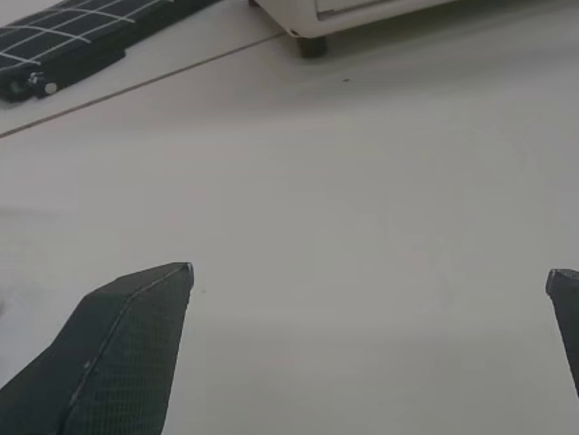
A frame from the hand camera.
<question>between the surface at 198,12 and the surface at 39,130 which is further from camera</question>
<answer>surface at 198,12</answer>
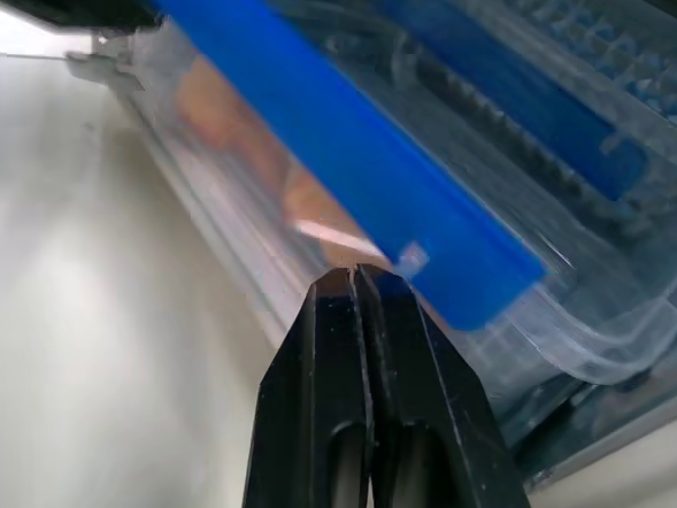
<question>between the surface at 448,294 and the surface at 76,120 which is further from camera</question>
<answer>surface at 76,120</answer>
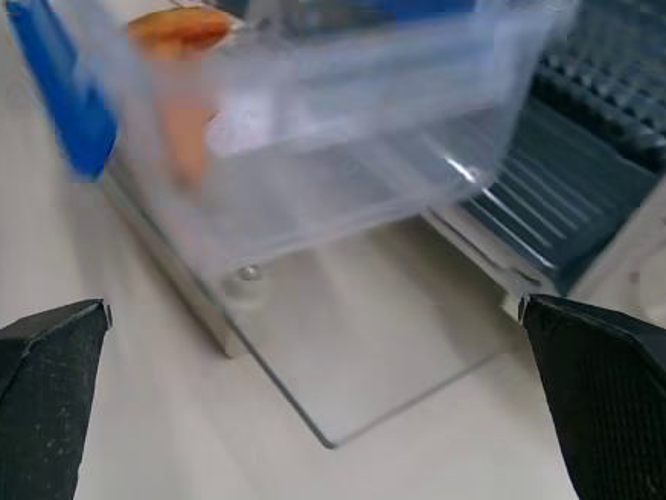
<question>between the surface at 403,346 and the surface at 596,488 which is further from camera</question>
<answer>surface at 403,346</answer>
